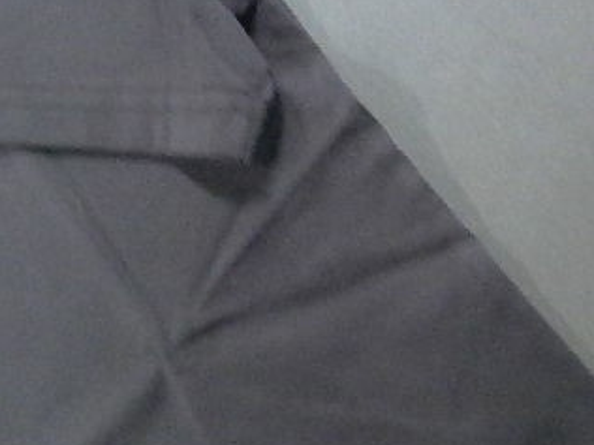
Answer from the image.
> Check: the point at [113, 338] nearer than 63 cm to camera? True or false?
true
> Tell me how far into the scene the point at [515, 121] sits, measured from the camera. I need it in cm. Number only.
27.5
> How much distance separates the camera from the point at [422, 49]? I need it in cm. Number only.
29.0
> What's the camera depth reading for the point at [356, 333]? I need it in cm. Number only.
27.8
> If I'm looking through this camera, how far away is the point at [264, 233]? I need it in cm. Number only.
29.2
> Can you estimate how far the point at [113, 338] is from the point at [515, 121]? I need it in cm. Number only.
15.4
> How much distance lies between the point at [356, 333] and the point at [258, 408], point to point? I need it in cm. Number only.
4.1
